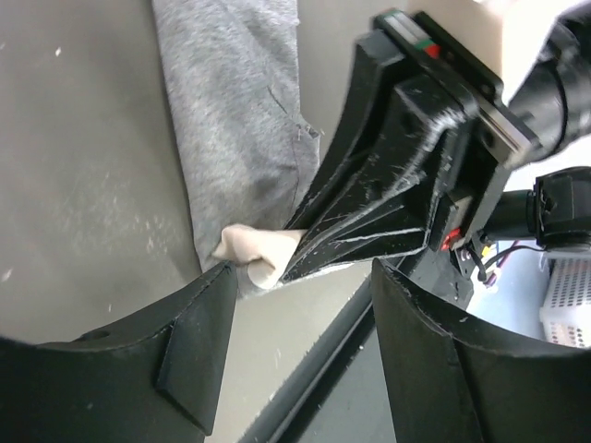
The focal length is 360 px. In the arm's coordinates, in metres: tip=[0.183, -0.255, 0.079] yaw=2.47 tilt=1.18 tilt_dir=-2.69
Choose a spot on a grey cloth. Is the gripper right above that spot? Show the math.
Grey cloth: pixel (247, 143)
Spot straight below the gripper: (251, 268)
Offset right in the image ~ 0.013 m
Offset up in the image ~ 0.070 m
Image right, in the arm's axes = (cos(yaw), sin(yaw)) = (cos(2.47), sin(2.47)) = (-0.783, 0.622)
Image up, in the arm's axes = (-sin(yaw), cos(yaw)) = (-0.622, -0.783)
Move = offset right * image right + offset up * image up = 0.013 * (-0.783, 0.622) + 0.070 * (-0.622, -0.783) = (-0.054, -0.047) m
Goal = tip + move = (0.183, -0.255) + (-0.054, -0.047) = (0.129, -0.302) m
Length of the move = sqrt((-0.054)**2 + (-0.047)**2) = 0.072 m
Lined up (within 0.02 m)? 0.072 >= 0.02, so no
